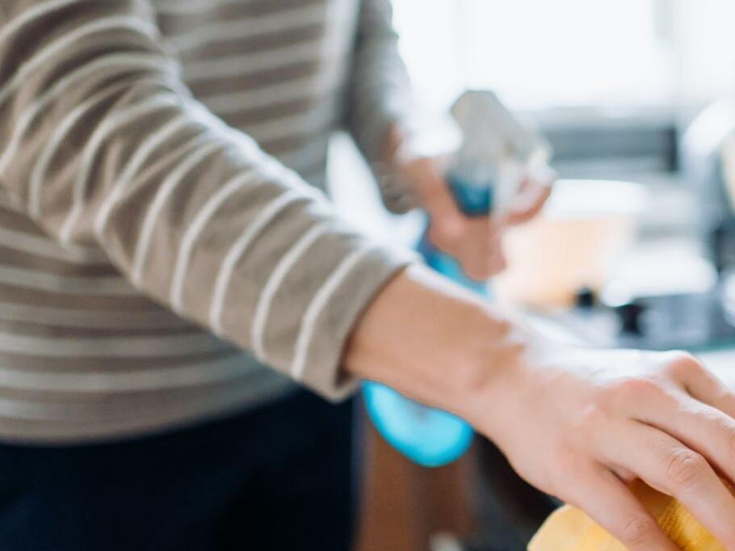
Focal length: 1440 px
<question>How much does the blue spray bottle at [476, 197] measure along its longest side, in centimetres?</question>
<answer>30.4 centimetres</answer>
